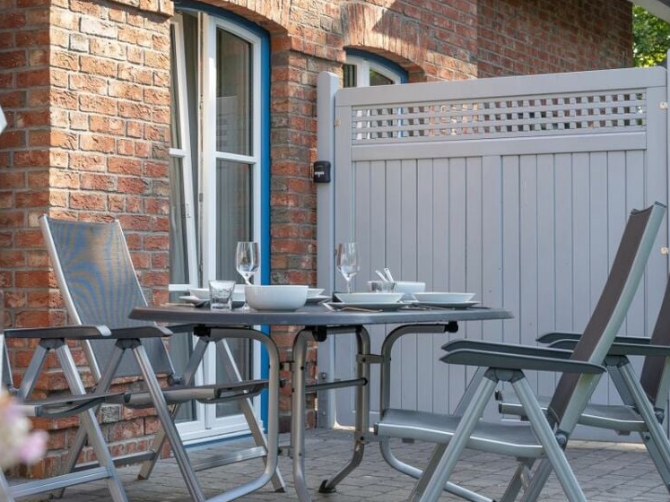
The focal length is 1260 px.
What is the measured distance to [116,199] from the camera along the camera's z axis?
5597 millimetres

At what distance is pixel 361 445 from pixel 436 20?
432 cm

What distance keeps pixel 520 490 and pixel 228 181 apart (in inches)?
95.5

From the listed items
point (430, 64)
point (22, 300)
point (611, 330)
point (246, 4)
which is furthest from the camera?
point (430, 64)

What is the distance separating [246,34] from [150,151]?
4.23ft

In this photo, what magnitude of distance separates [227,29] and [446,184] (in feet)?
4.79

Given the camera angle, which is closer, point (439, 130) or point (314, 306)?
point (314, 306)

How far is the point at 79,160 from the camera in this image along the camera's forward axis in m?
5.37

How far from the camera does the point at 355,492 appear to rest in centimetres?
515

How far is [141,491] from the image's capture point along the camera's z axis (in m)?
5.07

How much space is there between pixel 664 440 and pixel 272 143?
3440mm

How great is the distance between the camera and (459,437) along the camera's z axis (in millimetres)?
3582

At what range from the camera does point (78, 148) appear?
17.6 feet

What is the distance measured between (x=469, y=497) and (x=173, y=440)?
113cm

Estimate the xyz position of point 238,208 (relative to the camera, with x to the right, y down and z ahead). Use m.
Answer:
(-0.53, -0.23, 6.84)

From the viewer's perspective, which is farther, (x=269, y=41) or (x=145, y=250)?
(x=269, y=41)

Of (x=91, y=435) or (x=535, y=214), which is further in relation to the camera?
(x=535, y=214)

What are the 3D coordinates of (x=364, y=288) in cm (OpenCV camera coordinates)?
(17, 21, 717)

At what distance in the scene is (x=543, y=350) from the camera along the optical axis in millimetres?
3859

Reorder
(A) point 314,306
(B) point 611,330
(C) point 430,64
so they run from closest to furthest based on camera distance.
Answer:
1. (B) point 611,330
2. (A) point 314,306
3. (C) point 430,64

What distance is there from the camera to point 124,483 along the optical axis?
5296 millimetres

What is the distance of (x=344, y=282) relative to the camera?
721 cm

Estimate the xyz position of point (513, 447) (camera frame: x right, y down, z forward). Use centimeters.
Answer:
(50, 56, 359)
